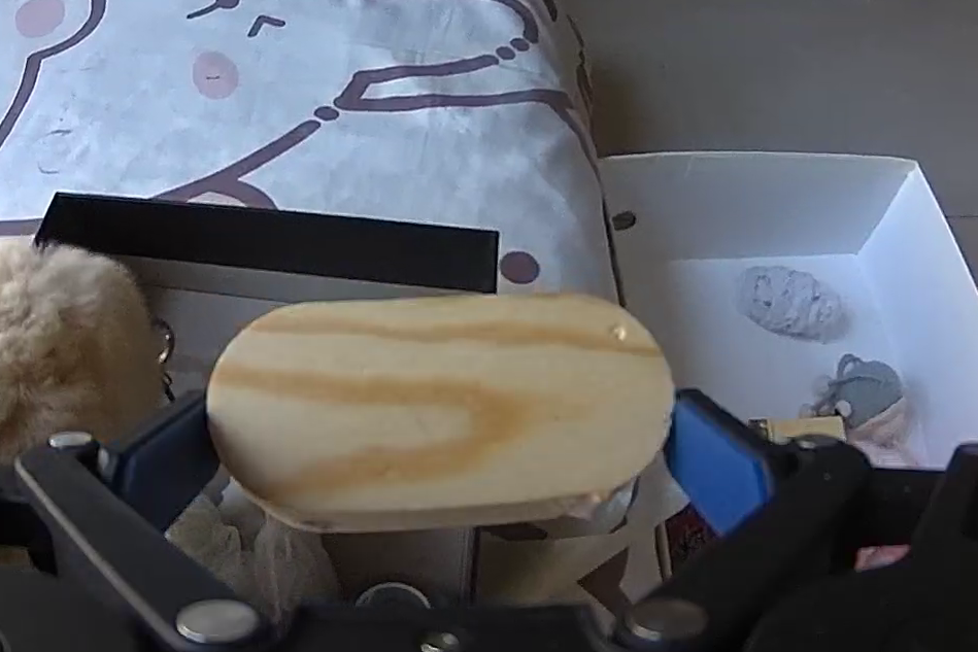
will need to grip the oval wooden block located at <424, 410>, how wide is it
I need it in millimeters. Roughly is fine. ~41 mm
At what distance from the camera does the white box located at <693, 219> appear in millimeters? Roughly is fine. ~550 mm
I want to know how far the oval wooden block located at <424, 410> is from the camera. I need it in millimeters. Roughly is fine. ~127 mm
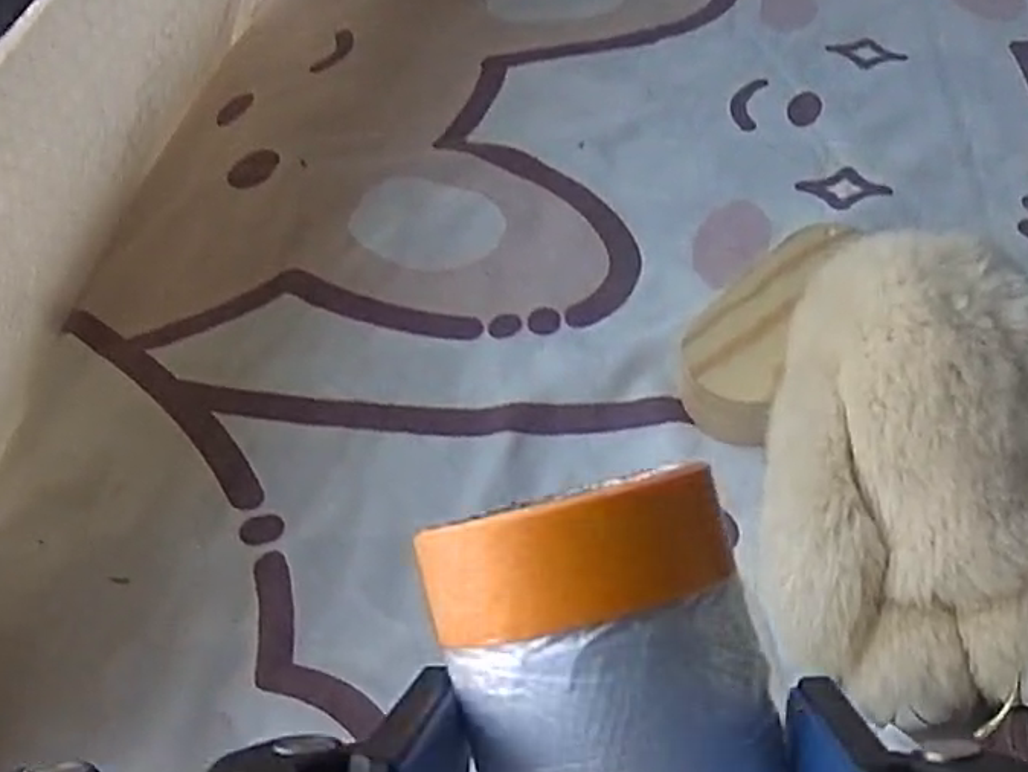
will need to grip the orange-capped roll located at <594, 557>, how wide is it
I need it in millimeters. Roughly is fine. ~16 mm
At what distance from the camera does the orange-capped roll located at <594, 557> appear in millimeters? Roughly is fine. ~137 mm
